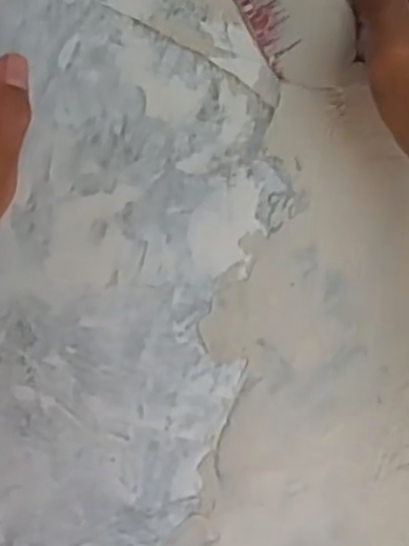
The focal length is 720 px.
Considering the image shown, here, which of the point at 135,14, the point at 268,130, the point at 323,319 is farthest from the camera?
the point at 323,319

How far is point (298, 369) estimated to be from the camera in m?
0.402

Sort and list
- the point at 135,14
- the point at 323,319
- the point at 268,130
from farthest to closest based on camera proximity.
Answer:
the point at 323,319
the point at 268,130
the point at 135,14

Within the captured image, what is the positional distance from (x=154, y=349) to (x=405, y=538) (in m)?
0.203

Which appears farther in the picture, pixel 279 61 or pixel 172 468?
pixel 172 468

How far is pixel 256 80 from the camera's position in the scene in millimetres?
337

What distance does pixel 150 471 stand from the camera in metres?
0.409

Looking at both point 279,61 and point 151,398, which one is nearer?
point 279,61

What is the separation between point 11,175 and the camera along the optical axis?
31.4cm

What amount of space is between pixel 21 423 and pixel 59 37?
0.192m

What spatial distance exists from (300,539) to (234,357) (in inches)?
4.97

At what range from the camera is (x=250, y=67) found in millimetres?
334

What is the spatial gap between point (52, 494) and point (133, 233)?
0.144 m

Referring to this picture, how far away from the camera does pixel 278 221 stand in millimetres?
368

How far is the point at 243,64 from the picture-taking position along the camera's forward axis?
333 millimetres

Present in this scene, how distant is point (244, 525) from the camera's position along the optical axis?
1.422 ft

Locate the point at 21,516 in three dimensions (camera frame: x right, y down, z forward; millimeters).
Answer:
(-92, 122, 405)

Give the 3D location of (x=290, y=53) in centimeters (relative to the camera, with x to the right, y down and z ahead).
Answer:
(4.1, -10.4, 33.1)

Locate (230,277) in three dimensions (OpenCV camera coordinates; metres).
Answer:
(0.014, 0.002, 0.376)

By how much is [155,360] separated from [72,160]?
11.3 centimetres

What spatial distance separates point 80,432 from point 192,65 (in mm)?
196

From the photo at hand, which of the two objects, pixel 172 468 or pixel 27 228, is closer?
pixel 27 228

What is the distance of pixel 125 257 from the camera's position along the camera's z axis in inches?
14.27
